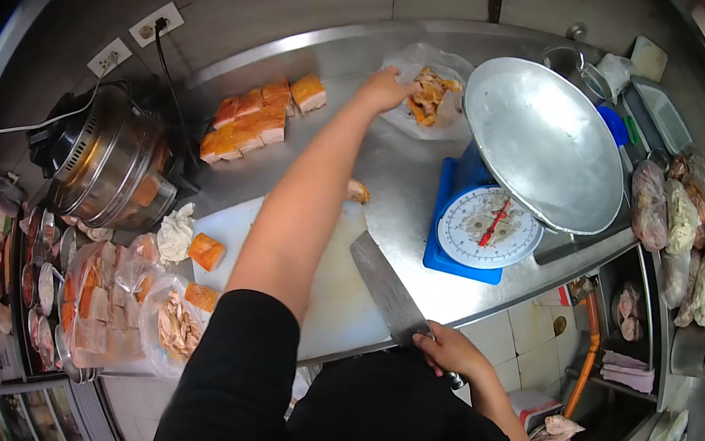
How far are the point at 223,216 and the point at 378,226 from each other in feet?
1.178

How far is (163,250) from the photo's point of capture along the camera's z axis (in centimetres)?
52.9

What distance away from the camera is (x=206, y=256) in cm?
49.2

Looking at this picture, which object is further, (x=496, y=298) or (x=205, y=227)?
(x=205, y=227)

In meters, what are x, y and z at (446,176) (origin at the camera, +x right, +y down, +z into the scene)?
(0.208, -0.100, 0.581)

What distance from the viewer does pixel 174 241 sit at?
1.703ft

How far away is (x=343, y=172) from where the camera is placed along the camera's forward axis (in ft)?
1.022

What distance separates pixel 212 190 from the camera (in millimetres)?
641

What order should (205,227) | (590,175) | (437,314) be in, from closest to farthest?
(590,175) < (437,314) < (205,227)

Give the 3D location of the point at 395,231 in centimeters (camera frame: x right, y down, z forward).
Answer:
(9.0, 2.3, 56.5)

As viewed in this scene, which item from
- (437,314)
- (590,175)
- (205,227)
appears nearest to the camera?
(590,175)

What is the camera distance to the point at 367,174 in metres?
0.619

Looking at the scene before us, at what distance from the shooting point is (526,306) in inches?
53.35

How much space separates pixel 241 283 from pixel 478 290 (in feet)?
1.593

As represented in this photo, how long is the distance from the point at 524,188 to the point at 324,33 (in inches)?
23.02

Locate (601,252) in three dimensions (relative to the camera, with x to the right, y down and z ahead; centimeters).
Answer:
(71.7, 7.4, 53.6)

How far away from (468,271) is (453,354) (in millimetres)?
223

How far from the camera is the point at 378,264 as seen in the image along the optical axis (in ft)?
1.569

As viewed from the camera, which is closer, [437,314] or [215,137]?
[437,314]

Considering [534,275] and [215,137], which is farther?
[215,137]

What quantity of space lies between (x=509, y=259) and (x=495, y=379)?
0.814 ft

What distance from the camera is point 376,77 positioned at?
383mm

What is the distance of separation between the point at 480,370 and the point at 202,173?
74.3cm
